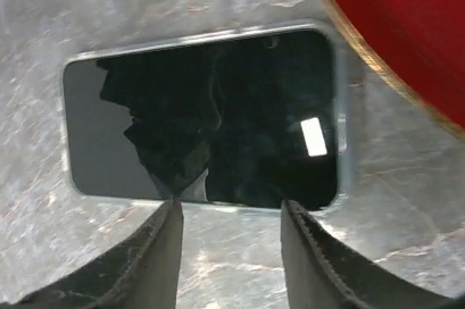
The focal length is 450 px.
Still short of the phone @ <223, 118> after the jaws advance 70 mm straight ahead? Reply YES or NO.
NO
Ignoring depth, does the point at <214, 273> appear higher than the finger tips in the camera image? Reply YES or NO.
NO
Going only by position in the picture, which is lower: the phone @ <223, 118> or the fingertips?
the fingertips
